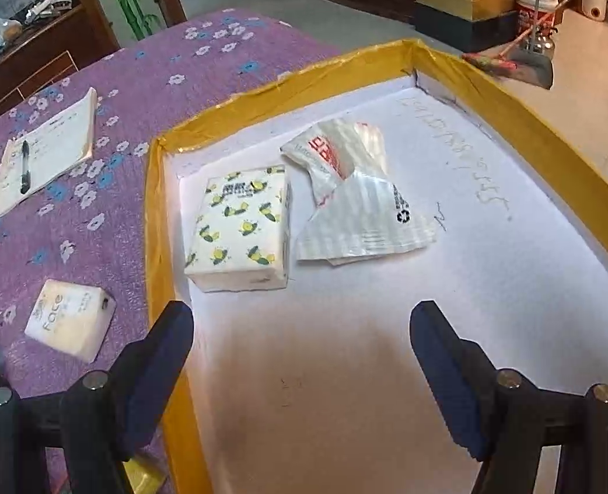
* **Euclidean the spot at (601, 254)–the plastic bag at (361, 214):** 142 mm
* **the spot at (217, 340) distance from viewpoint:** 185 mm
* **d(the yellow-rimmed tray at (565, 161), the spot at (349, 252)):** 134 mm
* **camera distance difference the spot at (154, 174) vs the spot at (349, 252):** 49 mm
